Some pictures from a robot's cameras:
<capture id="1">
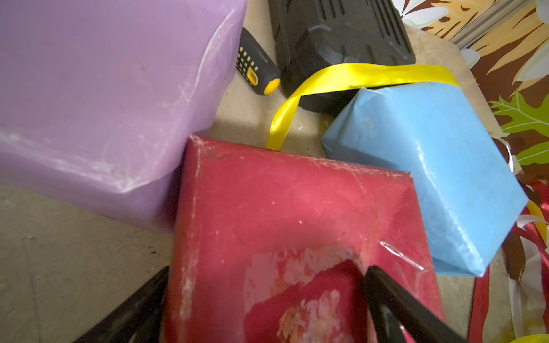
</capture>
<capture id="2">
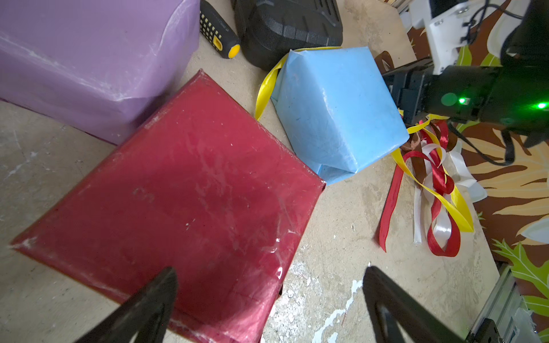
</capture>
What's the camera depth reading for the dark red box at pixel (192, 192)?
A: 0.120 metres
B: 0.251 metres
A: 0.120 metres
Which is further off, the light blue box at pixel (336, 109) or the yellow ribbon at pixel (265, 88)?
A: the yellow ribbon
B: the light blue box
A: the yellow ribbon
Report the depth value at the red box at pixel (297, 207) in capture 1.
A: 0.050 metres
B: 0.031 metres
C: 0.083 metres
C: 0.083 metres
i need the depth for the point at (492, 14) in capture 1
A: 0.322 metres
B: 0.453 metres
B: 0.453 metres
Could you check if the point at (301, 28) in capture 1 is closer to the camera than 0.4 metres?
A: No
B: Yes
B: Yes
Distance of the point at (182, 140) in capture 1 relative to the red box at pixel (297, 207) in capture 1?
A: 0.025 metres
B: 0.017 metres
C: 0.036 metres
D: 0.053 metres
D: 0.053 metres
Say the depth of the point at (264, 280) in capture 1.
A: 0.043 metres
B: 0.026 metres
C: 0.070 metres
C: 0.070 metres
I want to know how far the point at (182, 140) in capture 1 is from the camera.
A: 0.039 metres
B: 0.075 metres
B: 0.075 metres
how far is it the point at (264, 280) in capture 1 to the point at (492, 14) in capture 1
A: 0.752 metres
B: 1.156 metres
A: 0.752 metres
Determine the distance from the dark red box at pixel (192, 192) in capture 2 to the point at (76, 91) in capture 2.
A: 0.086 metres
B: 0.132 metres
A: 0.086 metres
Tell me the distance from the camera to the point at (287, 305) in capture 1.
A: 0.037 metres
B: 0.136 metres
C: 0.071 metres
C: 0.071 metres
